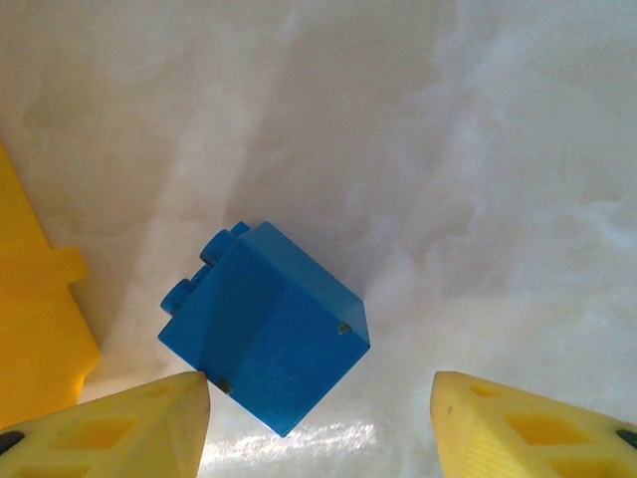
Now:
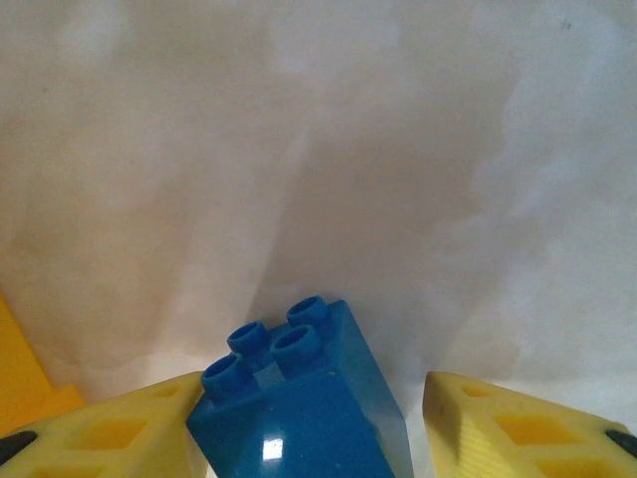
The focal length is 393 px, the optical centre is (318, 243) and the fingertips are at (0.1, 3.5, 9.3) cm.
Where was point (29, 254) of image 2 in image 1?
[41, 127]
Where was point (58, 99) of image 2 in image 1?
out of view
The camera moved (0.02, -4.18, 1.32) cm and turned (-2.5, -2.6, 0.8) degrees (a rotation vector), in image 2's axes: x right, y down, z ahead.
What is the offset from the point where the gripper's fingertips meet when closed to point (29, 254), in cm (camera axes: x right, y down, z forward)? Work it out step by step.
In image 1: (41, 127)
Lens distortion: small
With the camera's turn undone = (41, 127) rotated by (2.5, 2.6, -0.8) degrees = (62, 116)
Disparity in y = 116 − 254 = -138 px
Pixels from centre = 116 − 243 = -127 px
Depth = (focal length × move down − pixels from centre × move ahead) ÷ disparity = (393 × (-4.18) − (-127) × 1.32) ÷ (-138) = (-1642.74 − (-167.64)) ÷ (-138) = -1475.1 ÷ (-138) = 10.7 cm
Right of the camera = (x − centre x) × depth ÷ focal length = (29 − 318) × 10.7 ÷ 393 = -7.9 cm
Down from the camera = (y − centre y) × depth ÷ focal length = (254 − 243) × 10.7 ÷ 393 = 0.3 cm
From the fingertips = (right, down, depth) − fingertips = (-7.9, 0.3, 10.7) − (0.1, 3.5, 9.3) = (-8.0, -3.2, 1.4) cm
Between the fingers? no
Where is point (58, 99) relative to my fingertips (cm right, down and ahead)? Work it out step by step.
In image 1: out of view, so can't triangulate
Estimated depth ≈ 9.4 cm
Right of the camera ≈ -6.4 cm
Down from the camera ≈ -3.5 cm
From the fingertips = (right, down, depth) − fingertips = (-6.4, -3.5, 9.4) − (0.1, 3.5, 9.3) = (-6.5, -7.0, 0.1) cm
Between the fingers? no
